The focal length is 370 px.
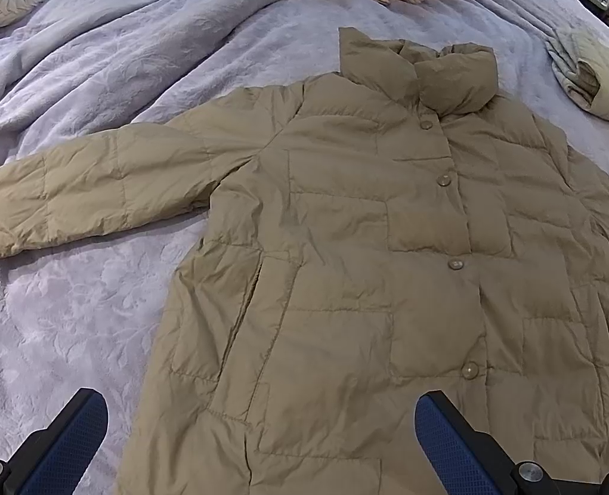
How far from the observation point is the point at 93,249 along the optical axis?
36.7 cm

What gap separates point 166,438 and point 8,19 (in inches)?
39.39

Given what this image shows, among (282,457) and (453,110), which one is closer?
(282,457)

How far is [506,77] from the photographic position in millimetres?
536

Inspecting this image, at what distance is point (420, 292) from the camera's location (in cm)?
32.0

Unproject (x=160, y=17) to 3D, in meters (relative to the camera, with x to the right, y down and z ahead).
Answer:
(-0.284, -0.500, 0.627)

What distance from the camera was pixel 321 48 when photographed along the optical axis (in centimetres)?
58.4

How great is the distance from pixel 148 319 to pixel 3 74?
53.2 cm

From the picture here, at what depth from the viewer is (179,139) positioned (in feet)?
1.311

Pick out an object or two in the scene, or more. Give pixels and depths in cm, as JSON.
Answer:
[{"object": "lilac bed", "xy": [29, 320], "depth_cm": 32.1}, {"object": "tan puffer jacket", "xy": [375, 260], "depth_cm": 34.1}]

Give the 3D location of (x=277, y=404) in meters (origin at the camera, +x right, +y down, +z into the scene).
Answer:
(-0.019, 0.121, 0.265)

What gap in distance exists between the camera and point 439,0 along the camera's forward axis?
71.3cm

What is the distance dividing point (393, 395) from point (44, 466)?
0.864 feet

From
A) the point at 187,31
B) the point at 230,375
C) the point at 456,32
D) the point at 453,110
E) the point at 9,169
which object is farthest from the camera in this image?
the point at 456,32

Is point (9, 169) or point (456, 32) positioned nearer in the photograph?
point (9, 169)

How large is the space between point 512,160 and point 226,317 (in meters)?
0.392

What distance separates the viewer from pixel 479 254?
34.8cm

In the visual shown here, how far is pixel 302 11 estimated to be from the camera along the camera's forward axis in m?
0.654
